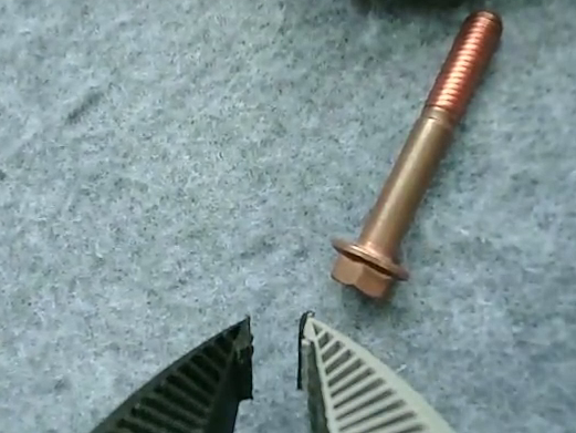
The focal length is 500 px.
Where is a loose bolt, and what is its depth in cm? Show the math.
Location: (408, 181)
Edges: (358, 288), (463, 21)
Apparent size = √((463 − 358)² + (288 − 21)²) = 287 px
True size ≈ 7.2 cm
Depth = focal length × true size / apparent size = 500 × 7.2 / 287 = 12.5 cm
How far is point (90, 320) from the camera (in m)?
0.157
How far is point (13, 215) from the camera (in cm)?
16.6
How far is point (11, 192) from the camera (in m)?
0.166
